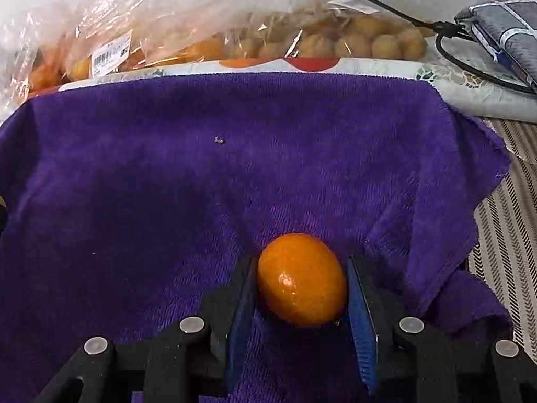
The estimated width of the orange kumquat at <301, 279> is 2.9 centimeters.
